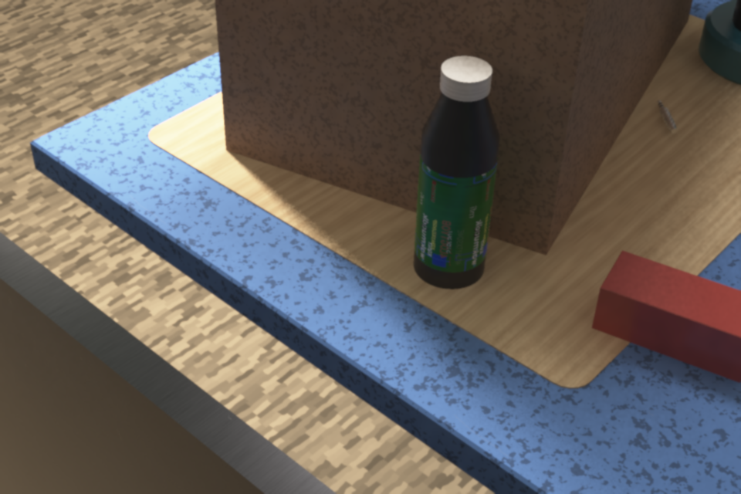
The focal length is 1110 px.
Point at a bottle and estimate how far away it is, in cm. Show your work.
Position in the image: (457, 177)
Edge pixels: (419, 169), (495, 175)
Span in pixels = sqrt((495 - 419)**2 + (175 - 169)**2) = 76 px
Actual span ~ 4.7 cm
Depth = focal length * actual span / span in pixels = 1110 * 4.7 / 76 = 68.6 cm
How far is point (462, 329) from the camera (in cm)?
70.5
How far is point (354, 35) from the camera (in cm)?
72.9
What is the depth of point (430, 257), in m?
0.72
